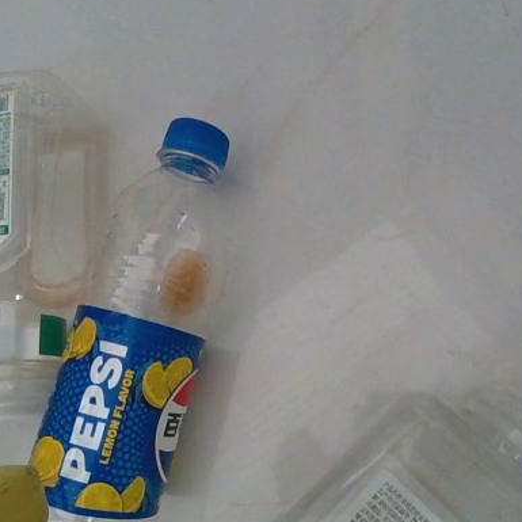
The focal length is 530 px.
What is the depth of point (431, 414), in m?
0.192
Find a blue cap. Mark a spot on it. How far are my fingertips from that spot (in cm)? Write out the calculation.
Where the fingertips would meet: pixel (307, 495), depth ≈ 9.4 cm
Blue cap: pixel (201, 138), depth ≈ 24.0 cm
Ahead = object depth − fingertip depth = 24.0 − 9.4 = 14.6 cm
Right of the fingertips ≈ -4.6 cm
Down from the fingertips ≈ -10.8 cm
Total distance = √(ahead² + right² + down²) = √(14.6² + (-4.6)² + (-10.8)²) = 18.7 cm
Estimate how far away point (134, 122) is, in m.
0.295
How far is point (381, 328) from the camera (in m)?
0.251
